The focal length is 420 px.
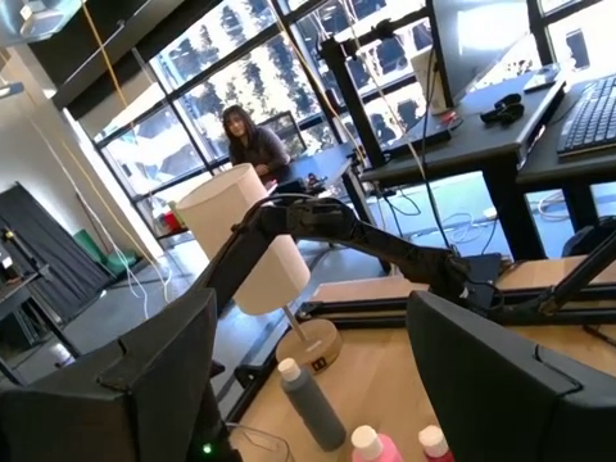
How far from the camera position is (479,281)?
788 mm

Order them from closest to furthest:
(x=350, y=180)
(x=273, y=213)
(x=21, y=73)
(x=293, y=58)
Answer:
(x=273, y=213)
(x=350, y=180)
(x=293, y=58)
(x=21, y=73)

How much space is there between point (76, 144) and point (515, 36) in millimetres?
5015

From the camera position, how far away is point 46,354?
3855mm

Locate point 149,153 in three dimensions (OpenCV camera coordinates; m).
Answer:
(-1.902, -0.930, 4.836)

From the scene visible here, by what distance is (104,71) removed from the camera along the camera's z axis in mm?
4376

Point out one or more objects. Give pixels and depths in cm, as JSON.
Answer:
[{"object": "person", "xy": [249, 141], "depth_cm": 311.7}]

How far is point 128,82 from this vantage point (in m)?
4.377

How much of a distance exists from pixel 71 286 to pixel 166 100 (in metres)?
2.565

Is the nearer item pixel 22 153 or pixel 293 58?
pixel 293 58

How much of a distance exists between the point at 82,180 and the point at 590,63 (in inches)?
207.61

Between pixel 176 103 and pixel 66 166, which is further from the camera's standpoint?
pixel 66 166

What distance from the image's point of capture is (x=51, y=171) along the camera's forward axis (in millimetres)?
5006

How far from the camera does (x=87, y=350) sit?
3638mm

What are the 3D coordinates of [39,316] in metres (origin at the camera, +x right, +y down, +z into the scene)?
(-2.231, 0.710, 3.240)

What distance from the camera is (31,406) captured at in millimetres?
37

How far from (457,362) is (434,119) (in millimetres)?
1375

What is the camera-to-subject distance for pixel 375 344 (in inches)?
32.39
